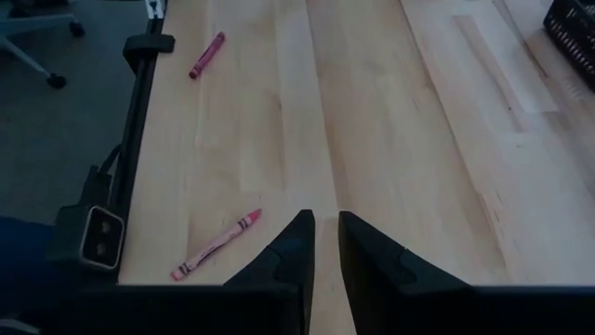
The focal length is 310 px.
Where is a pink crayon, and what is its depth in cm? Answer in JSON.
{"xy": [189, 265], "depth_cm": 25.8}
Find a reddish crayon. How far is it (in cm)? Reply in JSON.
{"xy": [219, 38], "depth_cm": 38.7}
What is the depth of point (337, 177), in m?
0.30
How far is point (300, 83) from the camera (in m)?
0.36
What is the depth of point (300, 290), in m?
0.06
